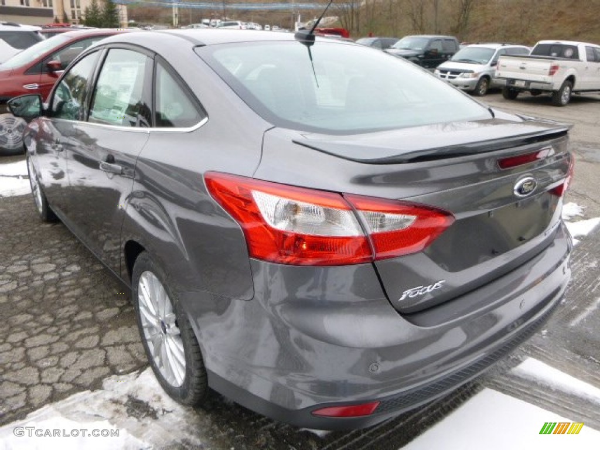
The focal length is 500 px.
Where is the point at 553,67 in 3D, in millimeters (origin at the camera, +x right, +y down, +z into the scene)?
(7080, -4412, 14109)

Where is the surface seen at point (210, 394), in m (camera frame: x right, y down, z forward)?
(-0.39, 0.73, 2.18)

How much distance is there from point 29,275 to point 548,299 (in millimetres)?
3391

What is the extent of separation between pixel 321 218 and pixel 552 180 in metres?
1.10

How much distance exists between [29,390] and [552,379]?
8.59 feet

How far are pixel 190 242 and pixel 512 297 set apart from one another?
1276mm

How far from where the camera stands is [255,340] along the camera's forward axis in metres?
1.70

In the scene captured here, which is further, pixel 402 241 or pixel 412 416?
pixel 412 416

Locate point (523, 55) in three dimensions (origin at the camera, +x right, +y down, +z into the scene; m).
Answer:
(6.57, -4.97, 14.85)

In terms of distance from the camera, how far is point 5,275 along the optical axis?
3678 mm

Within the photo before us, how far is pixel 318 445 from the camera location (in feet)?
7.07

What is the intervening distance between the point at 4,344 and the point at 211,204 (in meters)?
1.86

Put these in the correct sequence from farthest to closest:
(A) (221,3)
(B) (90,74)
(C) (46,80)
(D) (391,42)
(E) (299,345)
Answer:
(A) (221,3) → (D) (391,42) → (C) (46,80) → (B) (90,74) → (E) (299,345)

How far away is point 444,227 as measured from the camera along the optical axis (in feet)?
5.58

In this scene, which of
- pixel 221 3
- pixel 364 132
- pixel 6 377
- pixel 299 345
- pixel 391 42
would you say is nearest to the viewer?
pixel 299 345

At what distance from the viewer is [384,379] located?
1633 millimetres

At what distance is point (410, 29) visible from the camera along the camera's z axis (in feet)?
155

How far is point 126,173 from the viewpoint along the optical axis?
2.40 meters

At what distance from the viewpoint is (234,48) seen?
8.15 ft

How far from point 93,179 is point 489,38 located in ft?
149

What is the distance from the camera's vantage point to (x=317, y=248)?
5.24 feet

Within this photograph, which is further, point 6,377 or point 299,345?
point 6,377
